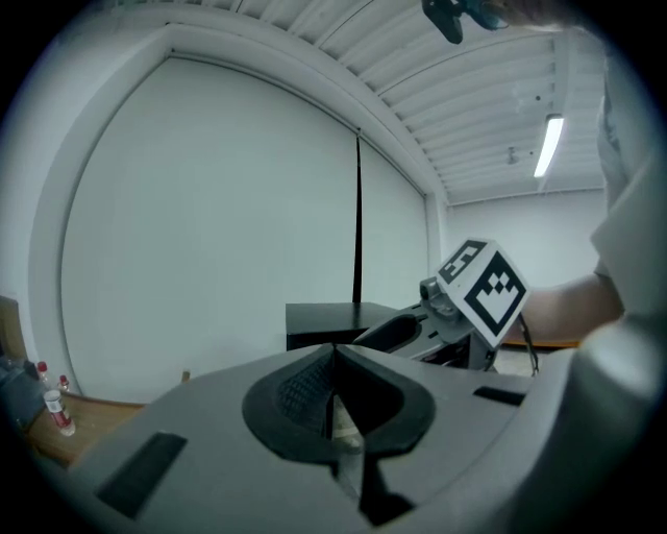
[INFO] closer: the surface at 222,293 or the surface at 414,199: The surface at 222,293
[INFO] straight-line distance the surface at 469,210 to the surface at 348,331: 153.4 in
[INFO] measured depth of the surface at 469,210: 101.8 in
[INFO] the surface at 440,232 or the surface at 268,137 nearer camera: The surface at 268,137
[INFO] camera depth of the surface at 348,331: 12.2 in
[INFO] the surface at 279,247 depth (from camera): 32.7 in
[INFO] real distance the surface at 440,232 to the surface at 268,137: 104.7 in
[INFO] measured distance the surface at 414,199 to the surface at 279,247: 85.2 in
